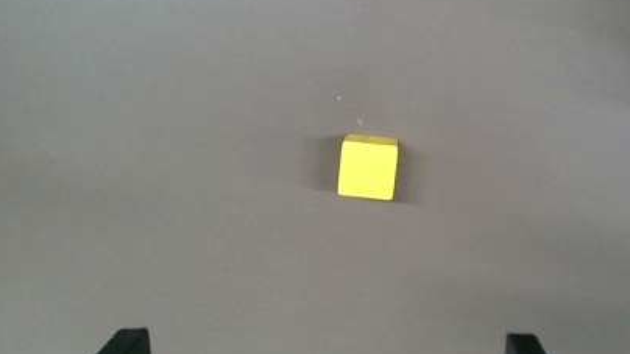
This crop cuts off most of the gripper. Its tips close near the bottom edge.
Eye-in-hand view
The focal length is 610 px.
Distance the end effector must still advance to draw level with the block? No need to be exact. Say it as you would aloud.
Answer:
Fifteen inches.
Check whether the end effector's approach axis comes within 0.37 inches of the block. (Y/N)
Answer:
N.
